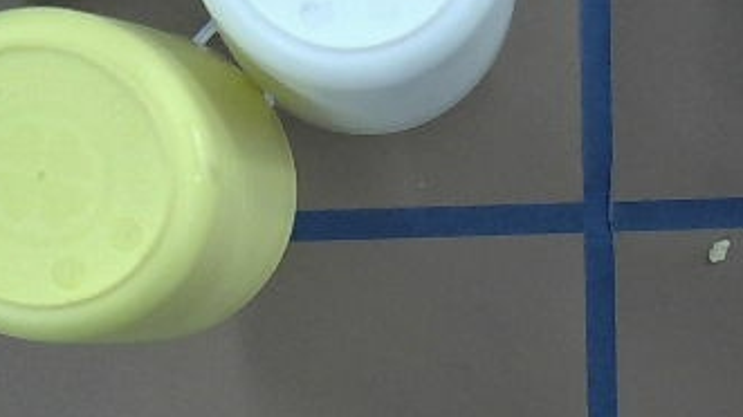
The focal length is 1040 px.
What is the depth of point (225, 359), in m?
0.338
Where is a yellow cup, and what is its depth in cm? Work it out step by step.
Location: (88, 175)
Edge pixels: (86, 14), (86, 341)
Span in pixels = 341 − 14 = 327 px
True span ≈ 5.6 cm
Depth = focal length × true span ÷ span in pixels = 1040 × 5.6 ÷ 327 = 17.8 cm
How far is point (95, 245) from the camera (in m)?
0.179
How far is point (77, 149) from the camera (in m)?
0.177
